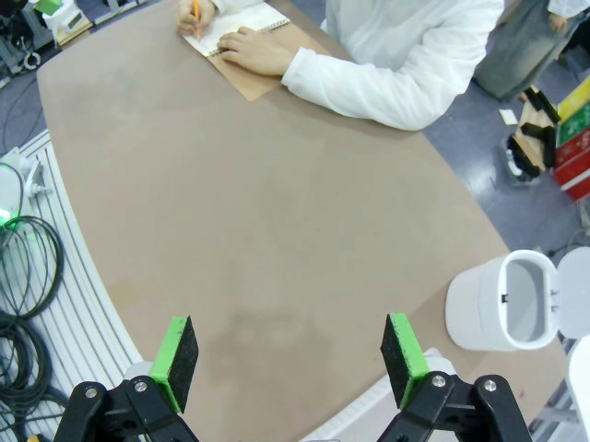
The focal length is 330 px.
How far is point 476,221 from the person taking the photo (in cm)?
53.4

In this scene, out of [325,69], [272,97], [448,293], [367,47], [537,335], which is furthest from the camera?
[367,47]

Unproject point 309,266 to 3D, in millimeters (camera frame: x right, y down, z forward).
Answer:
(21, 54, 480)

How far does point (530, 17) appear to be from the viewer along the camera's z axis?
1.258 m

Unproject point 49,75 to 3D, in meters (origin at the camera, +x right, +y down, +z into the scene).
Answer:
(-0.546, -0.343, 0.544)

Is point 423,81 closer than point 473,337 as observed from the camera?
No

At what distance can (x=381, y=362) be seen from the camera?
448mm

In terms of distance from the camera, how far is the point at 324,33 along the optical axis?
2.067 feet

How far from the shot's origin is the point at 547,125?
1.866 meters

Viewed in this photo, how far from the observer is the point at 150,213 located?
479 mm

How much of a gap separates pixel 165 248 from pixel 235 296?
0.125 meters

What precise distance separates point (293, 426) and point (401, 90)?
0.541 m

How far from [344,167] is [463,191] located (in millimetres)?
225

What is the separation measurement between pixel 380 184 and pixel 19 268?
2.477 feet

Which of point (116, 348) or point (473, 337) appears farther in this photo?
point (116, 348)

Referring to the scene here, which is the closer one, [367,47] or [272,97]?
[272,97]

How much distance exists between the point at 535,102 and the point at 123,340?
2747 mm

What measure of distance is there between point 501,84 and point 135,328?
2364mm

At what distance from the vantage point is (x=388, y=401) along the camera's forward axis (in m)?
0.433

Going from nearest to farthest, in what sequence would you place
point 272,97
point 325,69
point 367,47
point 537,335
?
point 537,335
point 325,69
point 272,97
point 367,47

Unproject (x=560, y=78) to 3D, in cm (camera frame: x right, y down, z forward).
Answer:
(247.8, -140.6, 217.6)

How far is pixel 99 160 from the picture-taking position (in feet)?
1.628

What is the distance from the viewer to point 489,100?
1.886 meters
